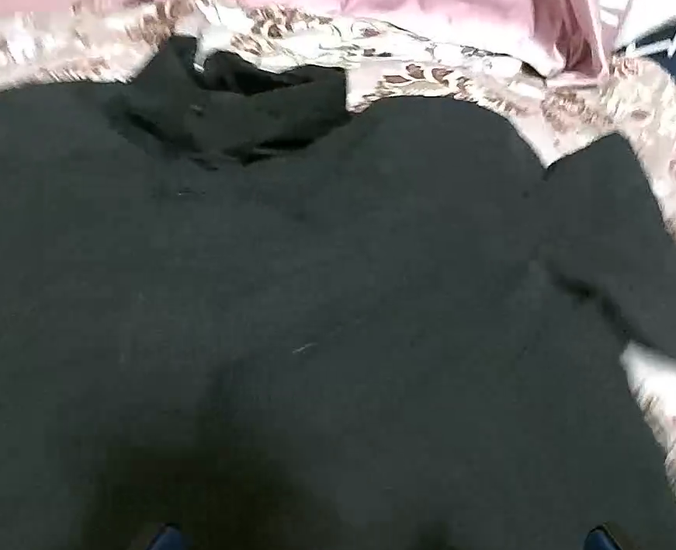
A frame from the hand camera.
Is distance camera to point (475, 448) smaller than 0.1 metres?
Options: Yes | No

No

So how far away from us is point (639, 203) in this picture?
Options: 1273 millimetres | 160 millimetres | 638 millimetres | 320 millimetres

320 millimetres

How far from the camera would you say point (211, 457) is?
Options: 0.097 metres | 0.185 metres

0.185 metres

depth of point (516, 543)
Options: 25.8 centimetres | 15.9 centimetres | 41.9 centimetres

15.9 centimetres

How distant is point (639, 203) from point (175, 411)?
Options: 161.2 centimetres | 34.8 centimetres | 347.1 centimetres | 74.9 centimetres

34.8 centimetres

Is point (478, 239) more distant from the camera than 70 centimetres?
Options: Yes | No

No

